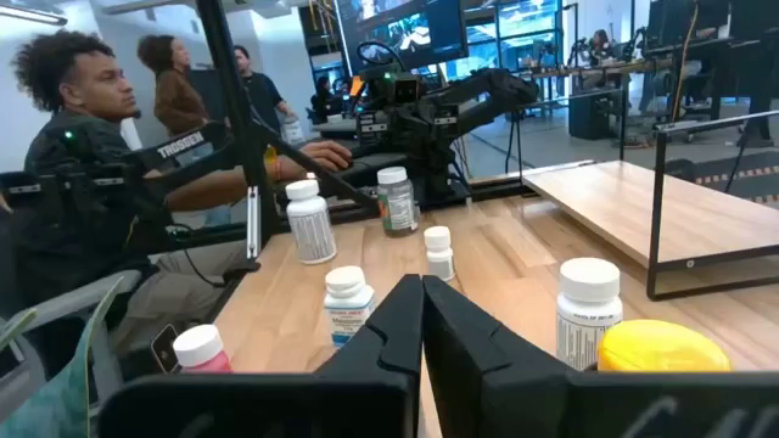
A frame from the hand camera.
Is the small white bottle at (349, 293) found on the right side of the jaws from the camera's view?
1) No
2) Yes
1
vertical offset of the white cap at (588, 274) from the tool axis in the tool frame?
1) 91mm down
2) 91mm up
1
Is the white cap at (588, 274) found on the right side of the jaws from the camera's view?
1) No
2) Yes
2
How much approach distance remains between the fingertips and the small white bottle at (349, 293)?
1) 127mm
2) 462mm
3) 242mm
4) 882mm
3
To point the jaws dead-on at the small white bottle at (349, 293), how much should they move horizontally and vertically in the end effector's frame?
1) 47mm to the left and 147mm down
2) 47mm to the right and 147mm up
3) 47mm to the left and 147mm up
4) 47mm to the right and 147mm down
1
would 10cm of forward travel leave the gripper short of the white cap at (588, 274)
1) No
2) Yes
2
